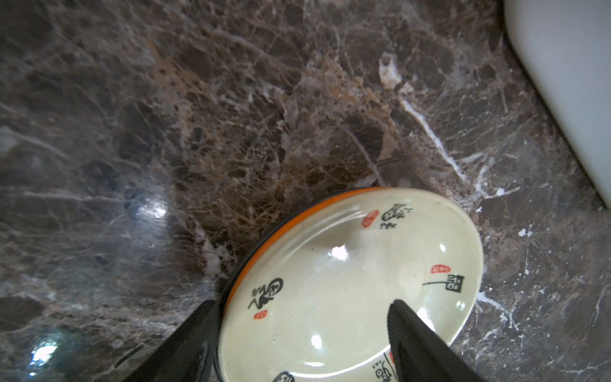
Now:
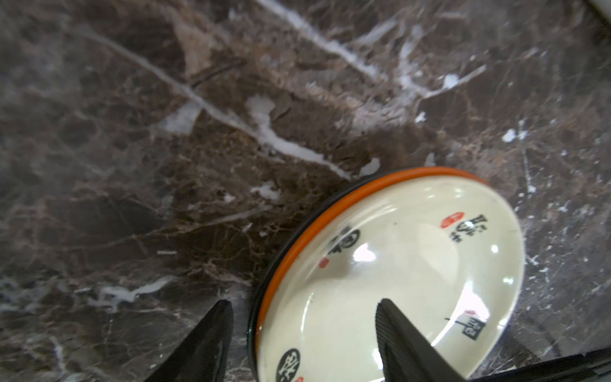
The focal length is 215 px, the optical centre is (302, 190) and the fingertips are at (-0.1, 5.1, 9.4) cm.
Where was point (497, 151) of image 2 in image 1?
[513, 241]
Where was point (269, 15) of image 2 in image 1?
[427, 138]
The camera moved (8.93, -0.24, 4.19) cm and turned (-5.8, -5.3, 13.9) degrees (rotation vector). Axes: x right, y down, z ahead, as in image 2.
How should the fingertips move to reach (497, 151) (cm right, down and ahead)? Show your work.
Same point in image 1: (513, 241)
Lens distortion: small
With the camera's turn undone = (513, 241) rotated by (5.8, 5.3, -13.9) degrees = (558, 163)
Parallax in x = 558 - 497 = 61 px
Pixels from centre = 558 - 302 = 256 px
Depth = (focal length * move right - pixels from centre * move ahead) / parallax = (215 * 8.93 - 256 * 4.19) / 61 = (1919.95 - 1072.64) / 61 = 847.31 / 61 = 13.9 cm
Right of the camera ~ 12.7 cm
Down from the camera ~ -2.4 cm
Offset = (right, down, depth) - fingertips = (12.7, -2.4, 13.9) - (-0.1, 5.1, 9.4) = (12.8, -7.5, 4.5) cm
Between the fingers? no
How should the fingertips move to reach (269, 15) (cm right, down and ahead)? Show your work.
Same point in image 1: (427, 138)
Lens distortion: small
With the camera's turn undone = (427, 138) rotated by (5.8, 5.3, -13.9) degrees = (440, 76)
Parallax in x = 440 - 269 = 171 px
Pixels from centre = 440 - 302 = 138 px
Depth = (focal length * move right - pixels from centre * move ahead) / parallax = (215 * 8.93 - 138 * 4.19) / 171 = (1919.95 - 578.22) / 171 = 1341.73 / 171 = 7.8 cm
Right of the camera ~ -1.2 cm
Down from the camera ~ -6.0 cm
Offset = (right, down, depth) - fingertips = (-1.2, -6.0, 7.8) - (-0.1, 5.1, 9.4) = (-1.1, -11.1, -1.6) cm
Between the fingers? no
